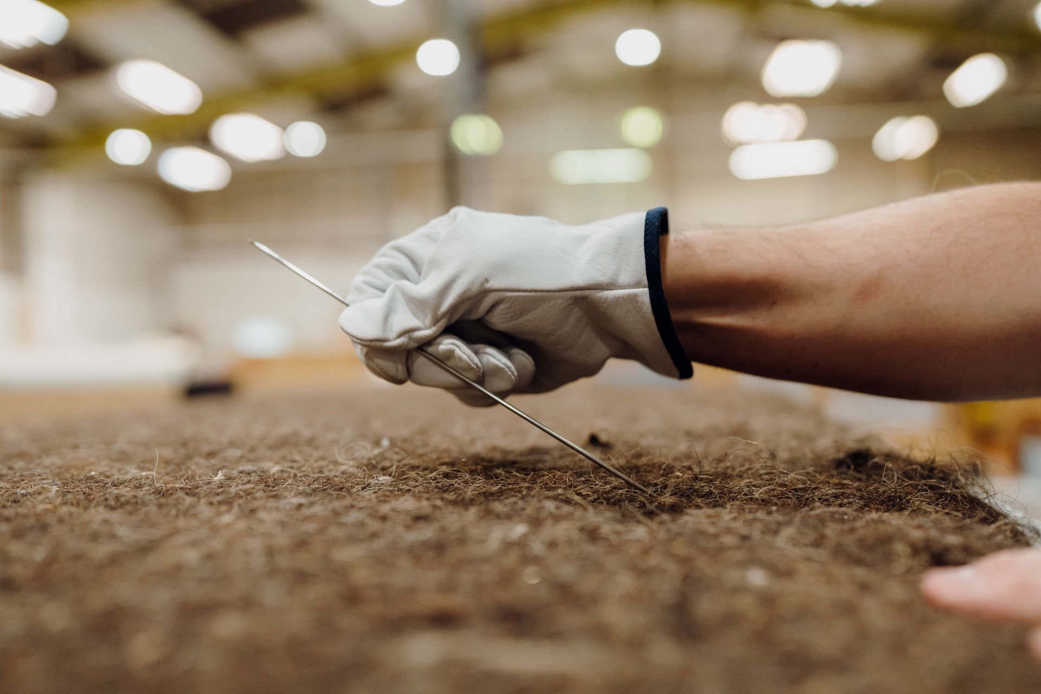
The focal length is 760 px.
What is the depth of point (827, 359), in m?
0.437
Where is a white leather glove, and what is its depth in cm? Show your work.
Pixel: (514, 301)
Edges: (339, 316), (661, 295)
Span in pixels = √((661 - 339)² + (316 - 295)²) = 323 px
Actual span ≈ 17.9 cm
Depth = focal length · actual span / span in pixels = 760 · 17.9 / 323 = 42.1 cm
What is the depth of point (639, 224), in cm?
42.3
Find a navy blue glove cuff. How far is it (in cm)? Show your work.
Pixel: (658, 293)
Edges: (648, 211), (681, 378)
Span in pixels = √((681 - 648)² + (378 - 211)²) = 170 px
Actual span ≈ 9.4 cm
Depth = focal length · actual span / span in pixels = 760 · 9.4 / 170 = 42.0 cm
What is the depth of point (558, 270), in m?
0.418
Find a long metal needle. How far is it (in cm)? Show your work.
Pixel: (471, 383)
Edges: (250, 239), (650, 492)
Span in pixels = √((650 - 250)² + (492 - 239)²) = 473 px
Actual span ≈ 24.4 cm
Depth = focal length · actual span / span in pixels = 760 · 24.4 / 473 = 39.2 cm
